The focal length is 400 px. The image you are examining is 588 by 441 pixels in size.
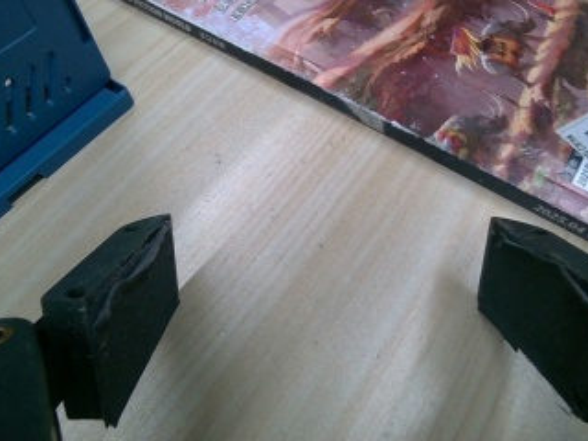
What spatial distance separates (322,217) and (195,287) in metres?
0.039

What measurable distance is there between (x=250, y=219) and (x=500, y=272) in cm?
6.4

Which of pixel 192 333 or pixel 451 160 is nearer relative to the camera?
pixel 192 333

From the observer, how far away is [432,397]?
3.54 inches

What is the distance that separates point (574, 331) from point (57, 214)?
12.5 centimetres

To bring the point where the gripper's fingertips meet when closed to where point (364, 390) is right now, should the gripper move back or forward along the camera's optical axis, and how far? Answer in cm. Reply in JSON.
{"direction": "back", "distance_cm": 2.3}

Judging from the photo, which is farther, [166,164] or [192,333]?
[166,164]

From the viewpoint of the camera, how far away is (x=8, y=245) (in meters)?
0.109

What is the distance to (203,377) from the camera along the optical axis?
92mm

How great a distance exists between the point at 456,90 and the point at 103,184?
11.2cm

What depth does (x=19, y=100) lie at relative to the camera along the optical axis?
0.354ft

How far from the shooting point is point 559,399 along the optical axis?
0.294 ft

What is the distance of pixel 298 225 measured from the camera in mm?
111

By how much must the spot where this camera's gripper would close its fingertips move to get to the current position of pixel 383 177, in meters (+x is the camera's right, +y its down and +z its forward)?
(0.017, -0.020, 0.006)

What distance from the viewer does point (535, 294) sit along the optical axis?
0.245 feet

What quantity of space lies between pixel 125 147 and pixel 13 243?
0.041 m

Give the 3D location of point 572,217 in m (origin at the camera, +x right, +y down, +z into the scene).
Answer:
(0.076, -0.001, 0.108)

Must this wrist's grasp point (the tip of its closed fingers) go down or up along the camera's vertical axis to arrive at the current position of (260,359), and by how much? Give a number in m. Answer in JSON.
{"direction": "down", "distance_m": 0.025}

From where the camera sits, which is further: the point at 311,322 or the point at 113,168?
the point at 113,168

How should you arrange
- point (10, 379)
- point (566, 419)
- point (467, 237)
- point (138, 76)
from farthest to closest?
point (138, 76) → point (467, 237) → point (566, 419) → point (10, 379)

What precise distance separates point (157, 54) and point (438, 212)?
11.3 cm

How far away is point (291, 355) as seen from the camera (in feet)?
0.310

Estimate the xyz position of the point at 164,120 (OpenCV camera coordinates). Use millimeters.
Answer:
(-42, -33, 130)

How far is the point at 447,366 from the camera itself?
0.093m

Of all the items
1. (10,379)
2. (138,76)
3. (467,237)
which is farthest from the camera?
(138,76)

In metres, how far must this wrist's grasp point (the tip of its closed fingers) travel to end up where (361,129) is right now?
0.041

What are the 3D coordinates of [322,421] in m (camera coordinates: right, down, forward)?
(0.006, 0.044, 0.088)
